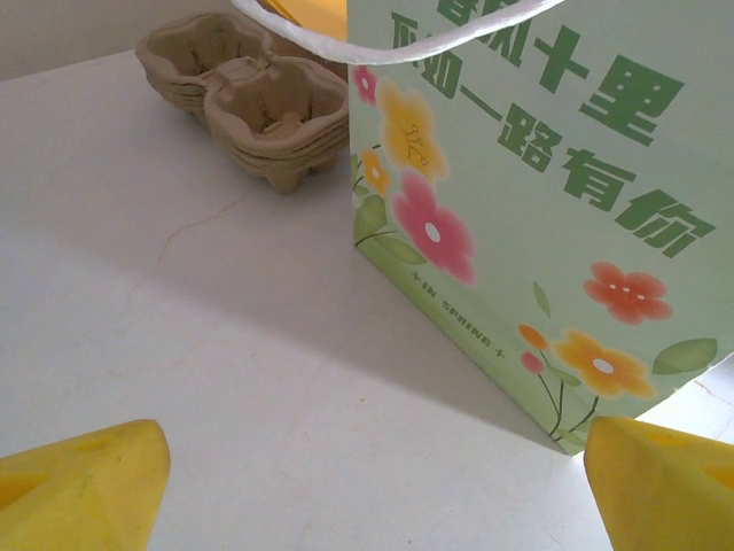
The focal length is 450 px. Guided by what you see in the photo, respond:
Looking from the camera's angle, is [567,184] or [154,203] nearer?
[567,184]

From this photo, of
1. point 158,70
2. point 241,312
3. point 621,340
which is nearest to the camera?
point 621,340

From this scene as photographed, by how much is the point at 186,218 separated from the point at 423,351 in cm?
22.0

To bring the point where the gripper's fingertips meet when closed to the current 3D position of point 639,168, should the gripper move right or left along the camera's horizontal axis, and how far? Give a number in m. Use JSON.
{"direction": "right", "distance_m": 0.080}

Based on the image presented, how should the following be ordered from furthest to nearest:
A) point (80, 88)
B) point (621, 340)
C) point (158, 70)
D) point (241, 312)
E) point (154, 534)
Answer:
point (80, 88) → point (158, 70) → point (241, 312) → point (154, 534) → point (621, 340)

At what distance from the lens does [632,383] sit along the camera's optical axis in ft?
0.63

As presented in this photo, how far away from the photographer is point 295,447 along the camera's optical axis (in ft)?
0.88

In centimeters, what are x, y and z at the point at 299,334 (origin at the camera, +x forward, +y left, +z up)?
(31.1, 4.7, -4.1)

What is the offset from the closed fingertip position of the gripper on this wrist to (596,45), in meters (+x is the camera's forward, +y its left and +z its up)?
(0.032, -0.063, 0.099)

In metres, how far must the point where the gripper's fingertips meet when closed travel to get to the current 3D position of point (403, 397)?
0.20

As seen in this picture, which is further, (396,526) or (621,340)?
(396,526)

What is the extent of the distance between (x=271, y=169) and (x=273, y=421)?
180mm

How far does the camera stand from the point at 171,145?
41.9 centimetres

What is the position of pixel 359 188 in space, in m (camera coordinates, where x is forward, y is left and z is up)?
(0.295, 0.005, 0.056)

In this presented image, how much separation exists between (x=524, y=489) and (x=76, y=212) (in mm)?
391

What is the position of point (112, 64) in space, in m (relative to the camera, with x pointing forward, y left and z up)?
(0.494, 0.282, 0.232)

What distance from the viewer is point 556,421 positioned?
0.26 meters

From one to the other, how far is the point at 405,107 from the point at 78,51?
495mm

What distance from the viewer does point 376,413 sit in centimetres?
28.0

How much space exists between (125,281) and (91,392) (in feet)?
0.28

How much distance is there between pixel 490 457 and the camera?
0.27 metres

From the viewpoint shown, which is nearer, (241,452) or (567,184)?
(567,184)

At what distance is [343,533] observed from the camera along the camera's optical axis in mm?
243

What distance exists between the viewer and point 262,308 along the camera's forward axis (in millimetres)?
321

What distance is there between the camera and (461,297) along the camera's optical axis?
0.27 metres

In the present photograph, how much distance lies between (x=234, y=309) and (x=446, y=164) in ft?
0.62

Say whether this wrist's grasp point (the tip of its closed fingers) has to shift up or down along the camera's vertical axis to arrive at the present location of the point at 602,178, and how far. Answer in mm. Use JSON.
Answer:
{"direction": "up", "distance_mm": 66}
